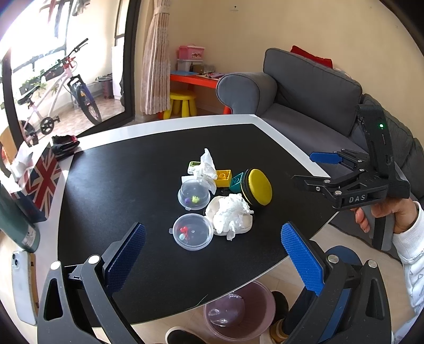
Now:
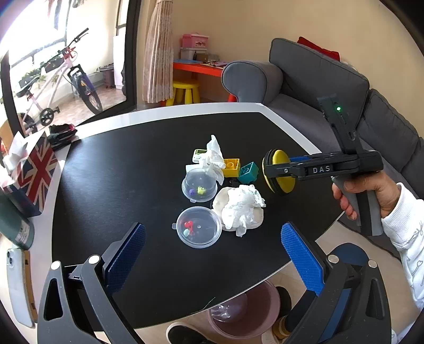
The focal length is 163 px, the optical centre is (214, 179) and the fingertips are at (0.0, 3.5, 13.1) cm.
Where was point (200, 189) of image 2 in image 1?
[194, 198]
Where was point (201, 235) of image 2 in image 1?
[195, 239]
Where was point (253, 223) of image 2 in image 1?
[242, 228]
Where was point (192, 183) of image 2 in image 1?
[187, 193]
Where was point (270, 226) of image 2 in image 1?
[258, 231]
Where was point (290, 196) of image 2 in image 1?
[272, 205]
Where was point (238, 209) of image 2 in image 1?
[227, 216]
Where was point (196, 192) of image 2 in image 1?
[190, 200]
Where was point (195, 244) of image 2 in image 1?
[189, 247]
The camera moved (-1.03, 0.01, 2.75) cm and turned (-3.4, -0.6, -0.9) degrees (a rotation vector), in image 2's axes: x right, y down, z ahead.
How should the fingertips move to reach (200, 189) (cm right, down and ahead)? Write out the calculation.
In image 1: (194, 198)
Lens distortion: small
Corrected for the turn = (194, 198) rotated by (3.4, 0.6, 0.9) degrees = (196, 188)
Shift in x = 196 − 200 = -4 px, too small to triangulate
Depth ≈ 27.0 cm
Right of the camera = (x − centre x) × depth / focal length = (200 − 214) × 27.0 / 163 = -2.3 cm
Down from the camera = (y − centre y) × depth / focal length = (189 − 179) × 27.0 / 163 = 1.7 cm
From the fingertips = (right, down, depth) − fingertips = (-2.3, 1.7, 27.0) − (0.0, 3.5, 13.1) = (-2.3, -1.8, 13.9) cm
Between the fingers? no
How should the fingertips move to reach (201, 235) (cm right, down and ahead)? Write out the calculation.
In image 1: (195, 239)
Lens distortion: small
Corrected for the turn = (195, 239) rotated by (3.4, 0.6, 0.9) degrees = (196, 228)
Shift in y = 228 − 235 = -7 px, too small to triangulate
Depth ≈ 22.1 cm
Right of the camera ≈ -1.7 cm
Down from the camera ≈ 7.9 cm
From the fingertips = (right, down, depth) − fingertips = (-1.7, 7.9, 22.1) − (0.0, 3.5, 13.1) = (-1.7, 4.4, 9.0) cm
Between the fingers? no
